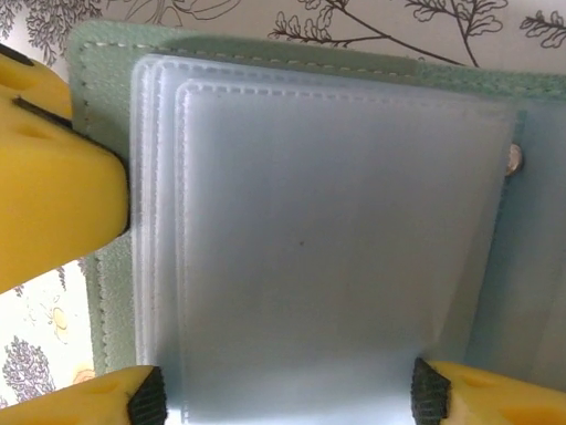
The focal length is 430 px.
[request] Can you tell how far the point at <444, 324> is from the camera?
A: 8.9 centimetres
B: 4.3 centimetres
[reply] A: 8.9 centimetres
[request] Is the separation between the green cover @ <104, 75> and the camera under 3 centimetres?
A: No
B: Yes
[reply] A: No
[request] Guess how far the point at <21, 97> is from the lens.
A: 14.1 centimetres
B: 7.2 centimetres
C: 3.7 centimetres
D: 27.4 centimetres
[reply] B: 7.2 centimetres
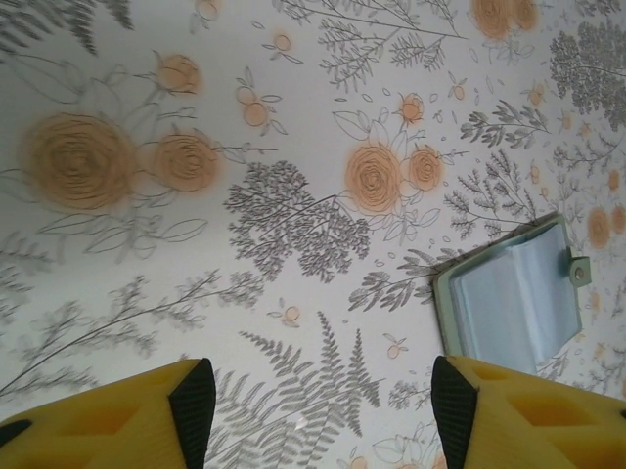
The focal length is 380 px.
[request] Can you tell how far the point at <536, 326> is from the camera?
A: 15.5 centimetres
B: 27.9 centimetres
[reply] B: 27.9 centimetres
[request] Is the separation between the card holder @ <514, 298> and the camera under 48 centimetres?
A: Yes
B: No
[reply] A: Yes
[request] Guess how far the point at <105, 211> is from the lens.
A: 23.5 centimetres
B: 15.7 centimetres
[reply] B: 15.7 centimetres
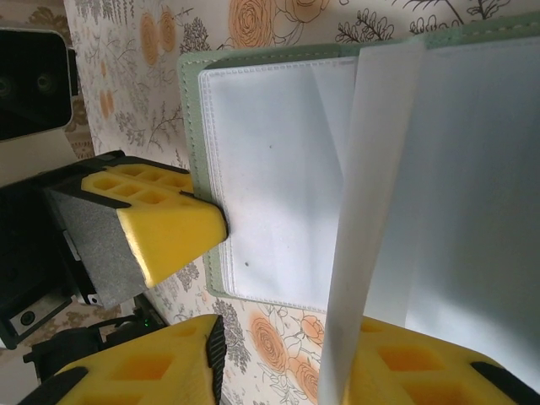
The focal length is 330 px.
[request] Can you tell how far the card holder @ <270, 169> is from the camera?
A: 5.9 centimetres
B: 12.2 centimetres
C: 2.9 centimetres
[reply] B: 12.2 centimetres
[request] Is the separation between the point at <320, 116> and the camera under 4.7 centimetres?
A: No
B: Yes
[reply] A: No
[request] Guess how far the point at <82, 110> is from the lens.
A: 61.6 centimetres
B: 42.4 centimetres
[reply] A: 61.6 centimetres
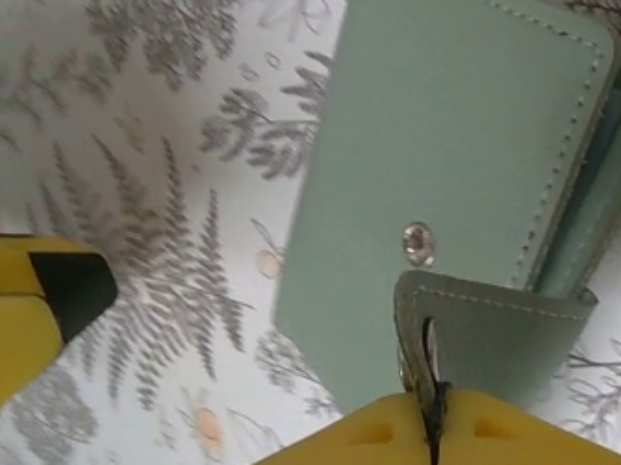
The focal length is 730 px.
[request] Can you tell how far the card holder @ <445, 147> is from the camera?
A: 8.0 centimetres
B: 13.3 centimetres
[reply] B: 13.3 centimetres
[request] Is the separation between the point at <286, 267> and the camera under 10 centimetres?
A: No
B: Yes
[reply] A: No
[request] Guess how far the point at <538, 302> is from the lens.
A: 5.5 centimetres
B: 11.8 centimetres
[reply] B: 11.8 centimetres
